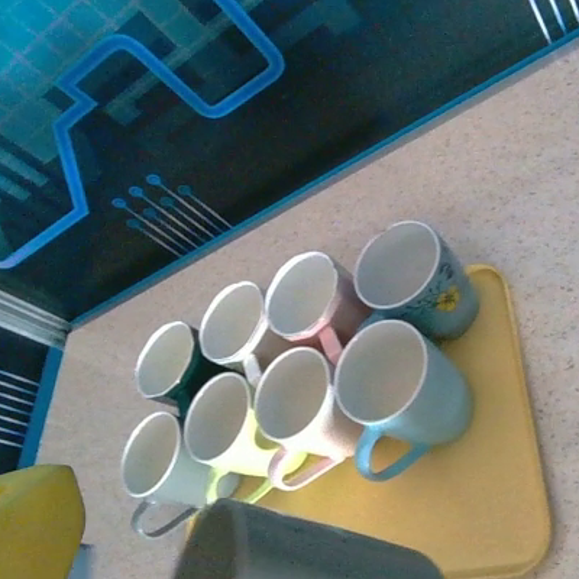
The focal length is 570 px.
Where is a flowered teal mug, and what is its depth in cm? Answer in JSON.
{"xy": [411, 278], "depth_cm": 47.0}
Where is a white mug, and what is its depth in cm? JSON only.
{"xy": [298, 414], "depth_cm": 47.5}
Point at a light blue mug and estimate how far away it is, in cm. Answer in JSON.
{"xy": [398, 385], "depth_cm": 42.5}
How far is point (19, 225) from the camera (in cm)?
83.0
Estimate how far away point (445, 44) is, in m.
0.644
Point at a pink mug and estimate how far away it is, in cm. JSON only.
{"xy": [314, 307], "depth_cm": 50.4}
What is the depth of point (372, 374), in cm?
44.1
